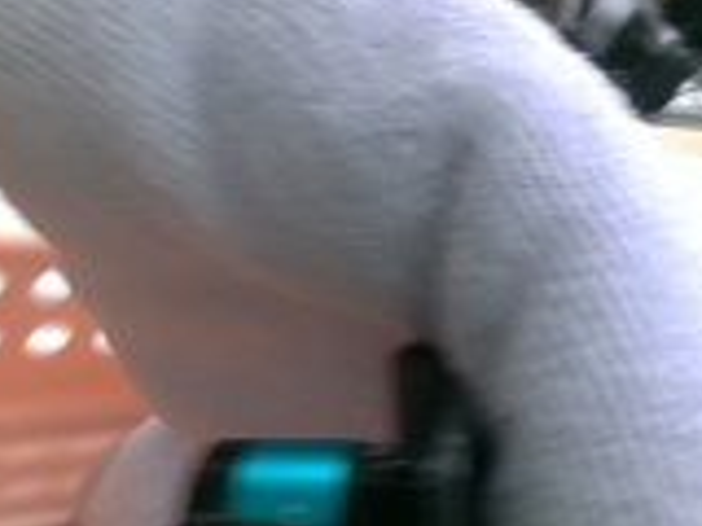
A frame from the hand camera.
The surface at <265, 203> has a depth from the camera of 3.8 inches.
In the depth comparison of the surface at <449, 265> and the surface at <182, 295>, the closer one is the surface at <449, 265>.
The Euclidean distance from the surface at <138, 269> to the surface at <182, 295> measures 0.2 inches.
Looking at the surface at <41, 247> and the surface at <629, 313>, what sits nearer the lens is the surface at <629, 313>.
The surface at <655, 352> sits 3.1 inches from the camera.
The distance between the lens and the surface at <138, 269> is 4.6 inches.
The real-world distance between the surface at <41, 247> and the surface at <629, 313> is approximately 6.9 inches.
